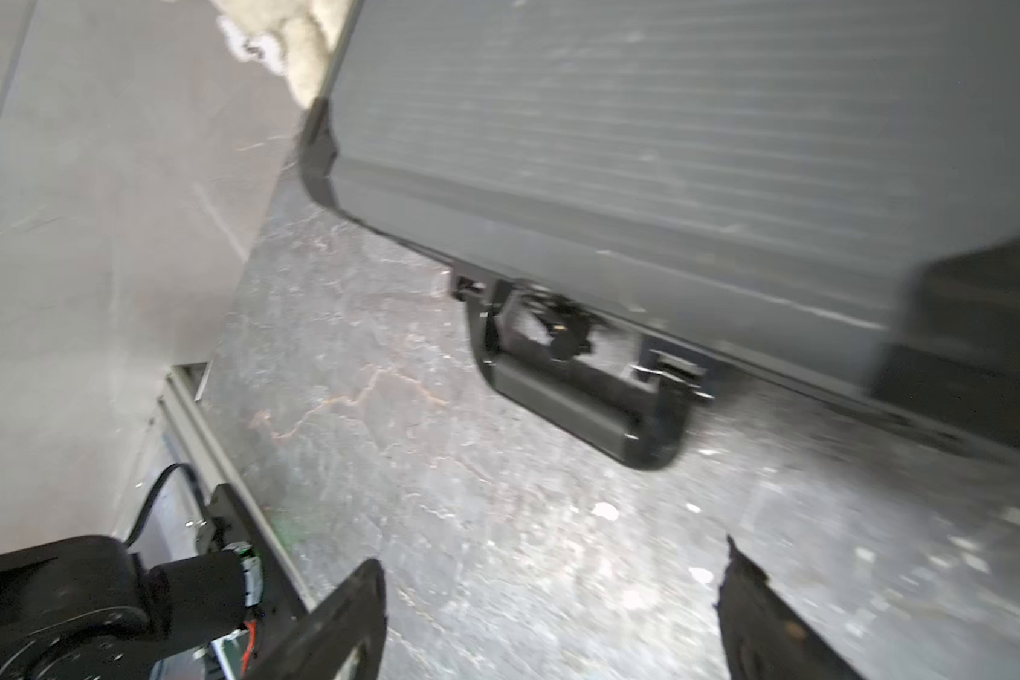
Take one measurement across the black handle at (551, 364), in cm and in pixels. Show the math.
Real size ≈ 13.4 cm
Edges: (467, 316), (680, 437)
Size in the image = √((680 - 467)² + (437 - 316)²) = 245 px
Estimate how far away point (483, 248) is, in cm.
14.5
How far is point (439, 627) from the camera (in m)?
0.256
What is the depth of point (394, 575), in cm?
28.1
